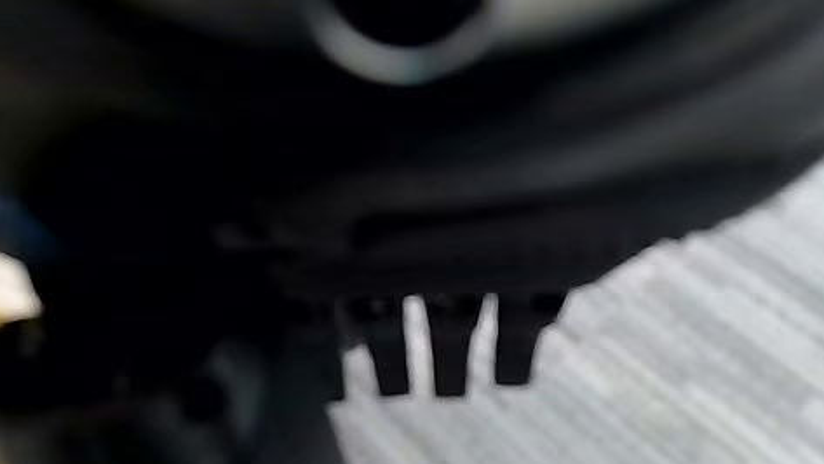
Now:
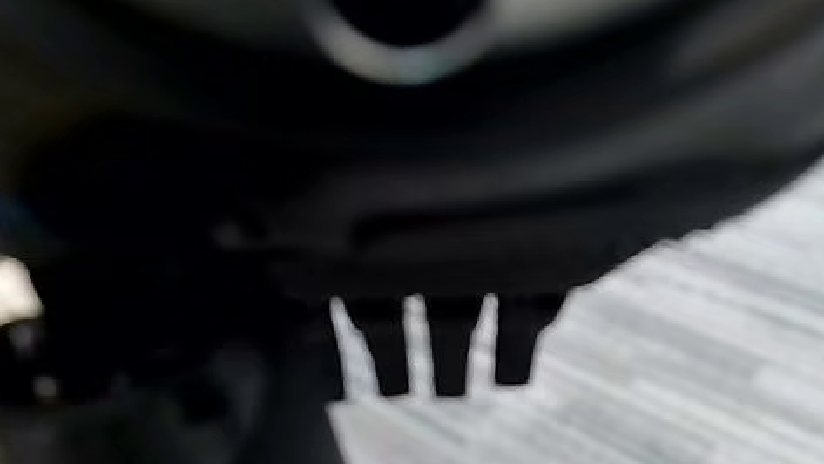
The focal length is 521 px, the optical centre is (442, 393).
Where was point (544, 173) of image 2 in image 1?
on the gripper
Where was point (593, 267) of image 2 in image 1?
on the gripper
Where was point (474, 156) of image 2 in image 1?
on the gripper
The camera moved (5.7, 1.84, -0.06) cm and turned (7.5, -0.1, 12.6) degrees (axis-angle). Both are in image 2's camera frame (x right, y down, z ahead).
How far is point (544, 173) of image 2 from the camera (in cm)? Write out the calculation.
In image 1: it moves with the camera, so can't triangulate
Depth: about 5.2 cm
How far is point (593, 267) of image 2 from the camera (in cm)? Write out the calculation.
In image 1: it moves with the camera, so can't triangulate
Depth: about 6.8 cm
